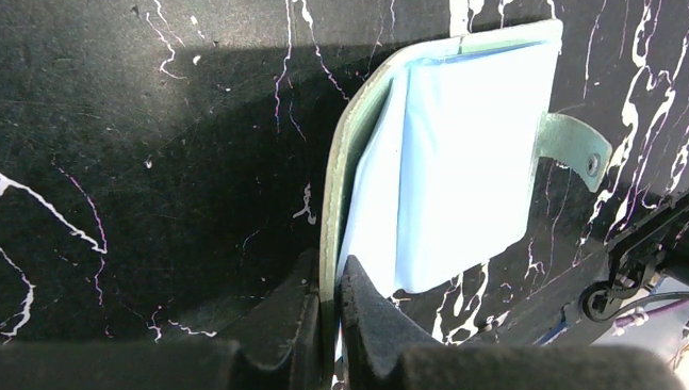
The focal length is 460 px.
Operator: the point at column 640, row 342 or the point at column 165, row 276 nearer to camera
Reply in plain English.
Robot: Comparing how far the point at column 640, row 342 and the point at column 165, row 276 are from the camera, the nearer is the point at column 165, row 276.
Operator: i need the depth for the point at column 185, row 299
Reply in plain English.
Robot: From where the picture was taken, the point at column 185, row 299 is about 142 mm away.
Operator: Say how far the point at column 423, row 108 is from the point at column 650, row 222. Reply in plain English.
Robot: The point at column 423, row 108 and the point at column 650, row 222 are 317 mm apart.
